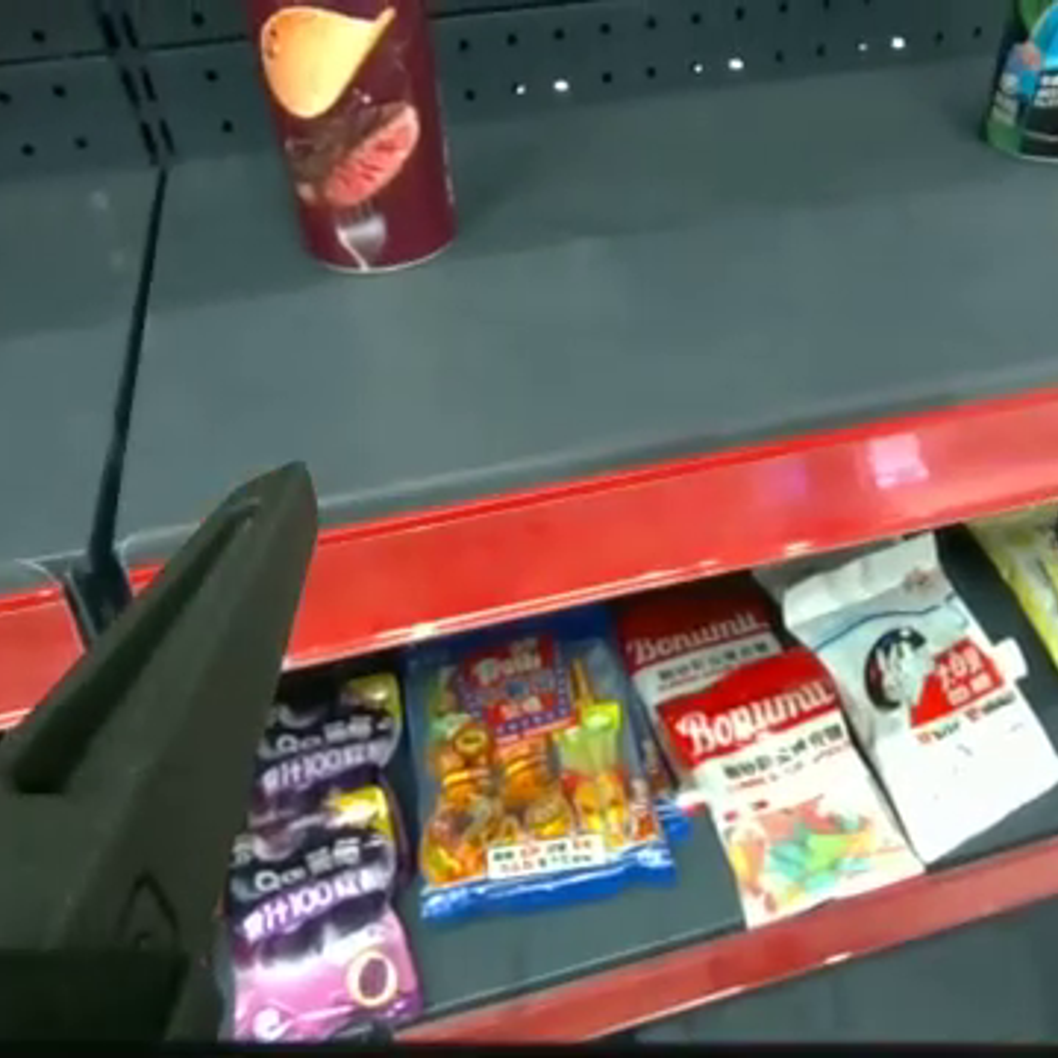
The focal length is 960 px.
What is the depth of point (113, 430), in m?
0.308
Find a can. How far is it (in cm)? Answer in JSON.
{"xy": [345, 48], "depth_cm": 31.3}
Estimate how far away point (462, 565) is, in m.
0.281
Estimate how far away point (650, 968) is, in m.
0.562
